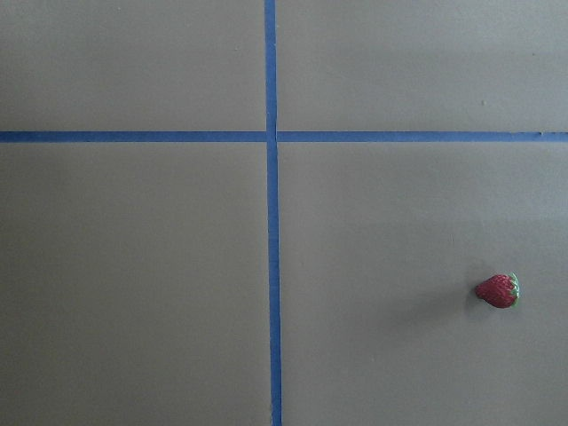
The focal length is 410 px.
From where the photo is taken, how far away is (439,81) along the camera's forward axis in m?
0.397

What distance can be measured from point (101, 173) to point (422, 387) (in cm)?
36.1

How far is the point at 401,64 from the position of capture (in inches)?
15.49

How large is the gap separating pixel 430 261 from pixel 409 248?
25mm

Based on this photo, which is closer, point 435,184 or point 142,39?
point 142,39

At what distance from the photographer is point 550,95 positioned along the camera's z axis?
1.337 feet

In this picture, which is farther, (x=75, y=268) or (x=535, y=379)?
(x=535, y=379)

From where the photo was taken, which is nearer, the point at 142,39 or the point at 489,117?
the point at 142,39

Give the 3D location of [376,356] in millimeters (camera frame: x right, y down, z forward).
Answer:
(88, 135, 395)

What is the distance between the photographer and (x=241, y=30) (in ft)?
1.243

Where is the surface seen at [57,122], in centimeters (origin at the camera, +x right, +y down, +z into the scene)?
(-20.1, -8.3, 36.5)

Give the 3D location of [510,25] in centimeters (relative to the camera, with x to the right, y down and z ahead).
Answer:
(22.2, -18.7, 40.3)

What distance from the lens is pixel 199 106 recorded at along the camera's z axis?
1.235 ft

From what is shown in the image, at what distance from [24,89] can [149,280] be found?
20.1 centimetres

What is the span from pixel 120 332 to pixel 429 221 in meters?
0.305

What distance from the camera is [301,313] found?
1.272 ft

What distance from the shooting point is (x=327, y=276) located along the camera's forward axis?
39.0cm

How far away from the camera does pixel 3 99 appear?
14.21 inches

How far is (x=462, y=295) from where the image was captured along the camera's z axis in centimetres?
40.2

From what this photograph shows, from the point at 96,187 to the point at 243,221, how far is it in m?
0.135

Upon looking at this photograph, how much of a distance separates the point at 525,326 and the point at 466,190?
148 mm
